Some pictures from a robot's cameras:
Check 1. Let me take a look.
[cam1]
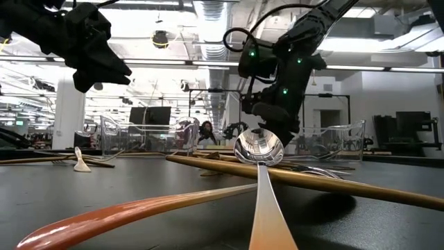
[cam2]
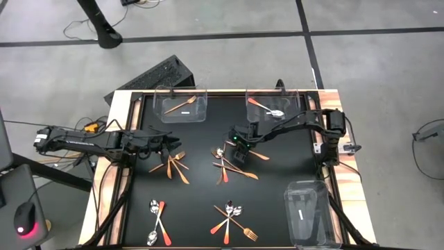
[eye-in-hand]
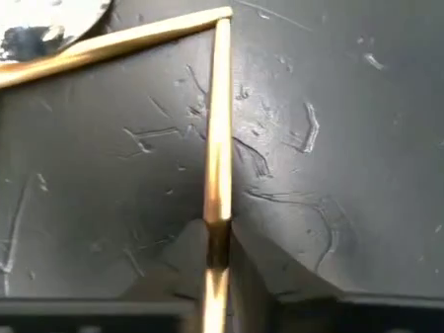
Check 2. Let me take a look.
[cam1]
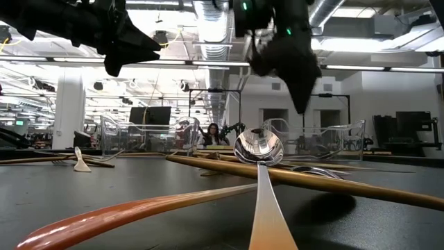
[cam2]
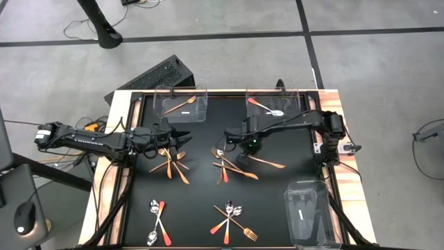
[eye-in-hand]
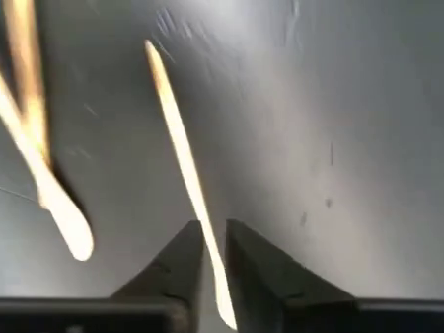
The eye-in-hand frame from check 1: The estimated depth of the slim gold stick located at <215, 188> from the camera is 9.2cm.
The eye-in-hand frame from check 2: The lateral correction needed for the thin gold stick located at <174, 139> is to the left.
